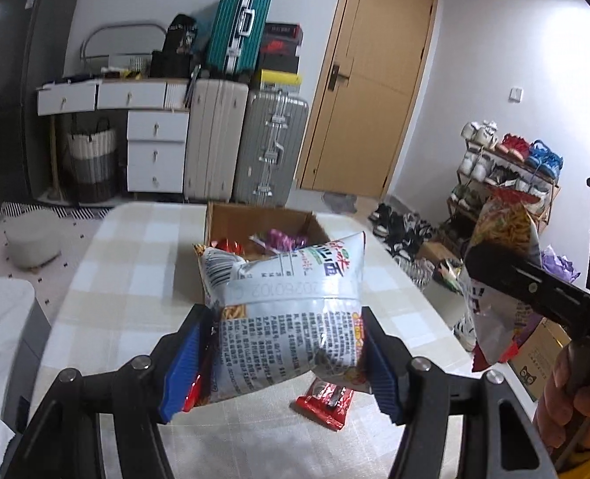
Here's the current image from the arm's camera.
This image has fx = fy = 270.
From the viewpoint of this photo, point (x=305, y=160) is 252.9 centimetres away.
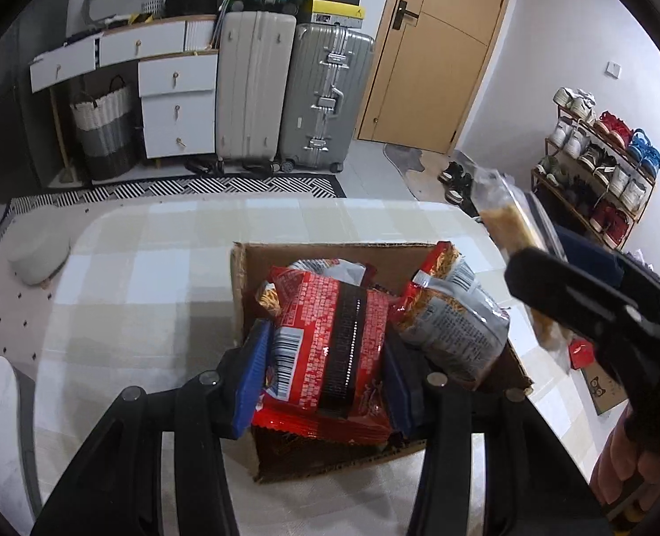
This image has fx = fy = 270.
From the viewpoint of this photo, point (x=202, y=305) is 28.1 centimetres away.
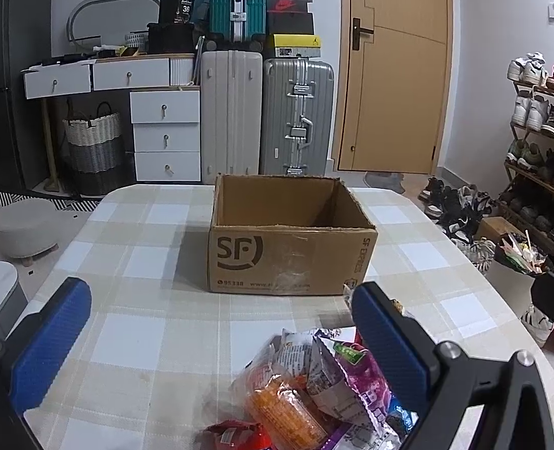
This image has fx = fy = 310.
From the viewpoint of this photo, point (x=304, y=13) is 158.8 centimetres away.
